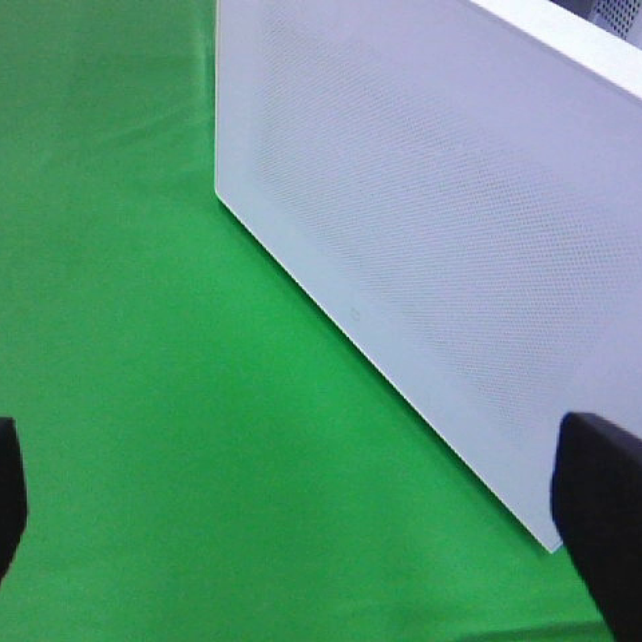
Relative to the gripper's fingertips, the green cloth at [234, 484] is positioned 30 millimeters left, 162 millimeters down and 209 millimeters forward.
